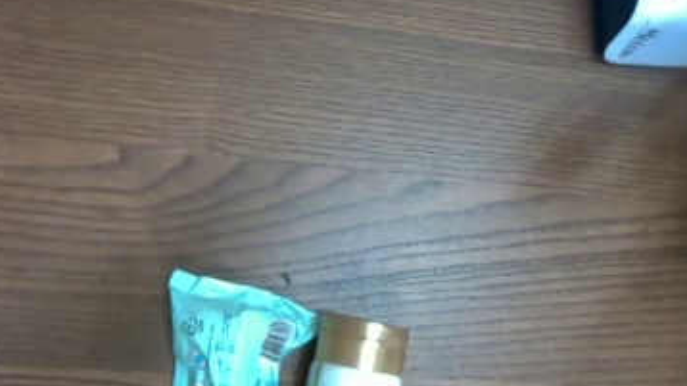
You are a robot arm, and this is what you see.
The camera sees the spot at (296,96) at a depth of 37.7 cm.
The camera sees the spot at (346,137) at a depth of 37.6 cm.
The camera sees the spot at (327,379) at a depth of 30.9 cm.
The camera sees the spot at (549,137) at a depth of 39.3 cm.
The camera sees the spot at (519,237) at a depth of 37.7 cm.
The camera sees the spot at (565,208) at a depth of 38.5 cm.
